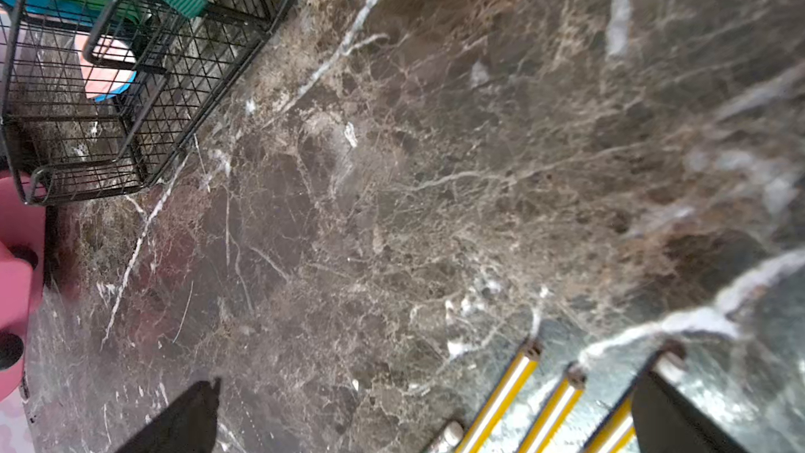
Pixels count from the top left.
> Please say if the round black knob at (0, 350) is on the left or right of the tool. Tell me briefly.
Measured against the claw, the round black knob at (0, 350) lies left.
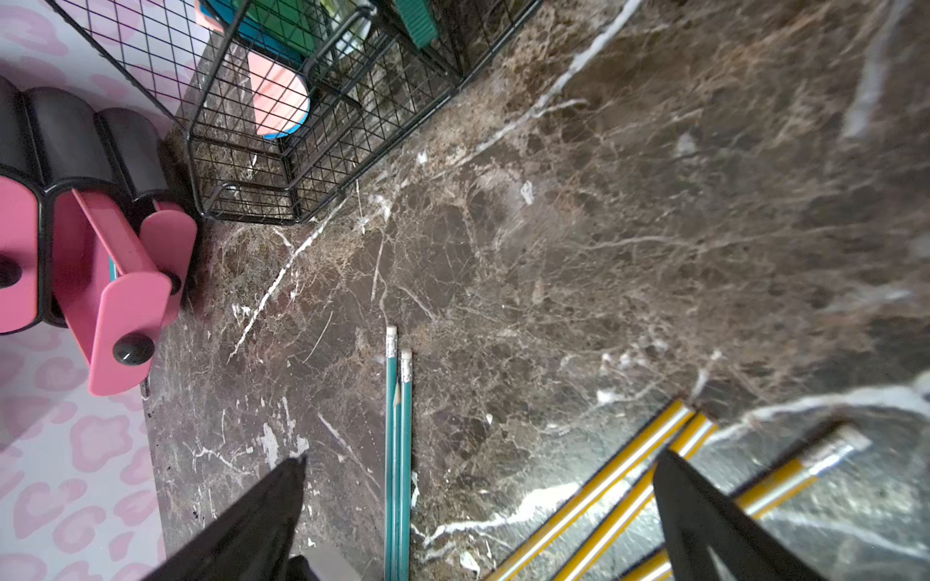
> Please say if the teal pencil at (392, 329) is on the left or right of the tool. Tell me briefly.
Measured against the claw, the teal pencil at (392, 329) lies left.
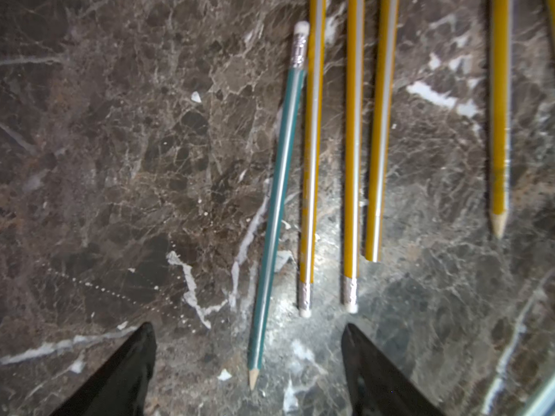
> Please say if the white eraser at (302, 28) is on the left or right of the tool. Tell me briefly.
Measured against the claw, the white eraser at (302, 28) lies right.
